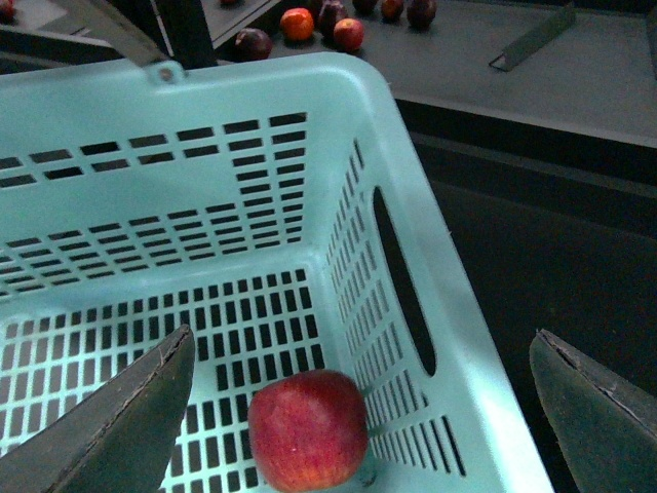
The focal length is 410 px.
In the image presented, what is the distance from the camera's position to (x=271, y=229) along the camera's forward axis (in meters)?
0.358

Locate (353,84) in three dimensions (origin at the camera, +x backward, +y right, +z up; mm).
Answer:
(-245, 15, 100)

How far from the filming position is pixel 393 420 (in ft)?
0.826

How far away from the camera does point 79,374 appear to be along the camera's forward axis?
337 mm

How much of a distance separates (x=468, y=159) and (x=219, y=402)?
0.503 meters

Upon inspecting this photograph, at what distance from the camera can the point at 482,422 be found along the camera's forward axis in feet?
0.508

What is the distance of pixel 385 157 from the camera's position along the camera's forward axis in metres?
0.220

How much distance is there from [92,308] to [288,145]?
23.7 centimetres

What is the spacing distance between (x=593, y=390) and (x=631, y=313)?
54.4cm

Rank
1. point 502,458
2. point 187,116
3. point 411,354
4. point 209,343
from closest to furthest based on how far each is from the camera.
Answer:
point 502,458, point 411,354, point 187,116, point 209,343

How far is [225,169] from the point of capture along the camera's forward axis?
0.286 m

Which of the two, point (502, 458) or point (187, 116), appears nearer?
point (502, 458)

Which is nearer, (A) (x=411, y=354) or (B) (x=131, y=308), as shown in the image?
(A) (x=411, y=354)

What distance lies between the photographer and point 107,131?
244 millimetres

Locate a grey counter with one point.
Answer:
(462,67)

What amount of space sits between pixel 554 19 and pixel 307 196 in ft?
3.251

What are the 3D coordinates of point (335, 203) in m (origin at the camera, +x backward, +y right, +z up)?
(-0.317, 0.005, 0.037)

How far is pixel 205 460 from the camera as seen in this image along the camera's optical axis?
12.12 inches

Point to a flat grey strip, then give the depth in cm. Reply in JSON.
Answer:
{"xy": [531, 39], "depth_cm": 93.4}
